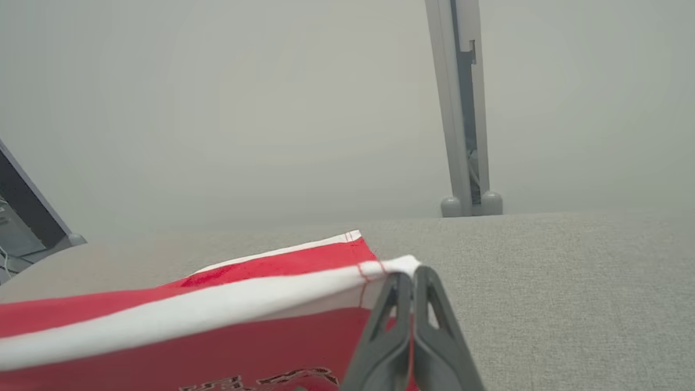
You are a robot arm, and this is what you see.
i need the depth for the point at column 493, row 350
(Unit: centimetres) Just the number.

25.2

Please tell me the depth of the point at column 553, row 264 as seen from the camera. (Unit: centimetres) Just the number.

31.7

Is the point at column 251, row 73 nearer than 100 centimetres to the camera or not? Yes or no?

Yes.

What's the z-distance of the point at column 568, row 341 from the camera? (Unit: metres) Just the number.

0.241

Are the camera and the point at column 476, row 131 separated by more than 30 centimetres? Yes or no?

Yes.

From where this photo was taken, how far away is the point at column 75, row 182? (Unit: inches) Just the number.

38.7

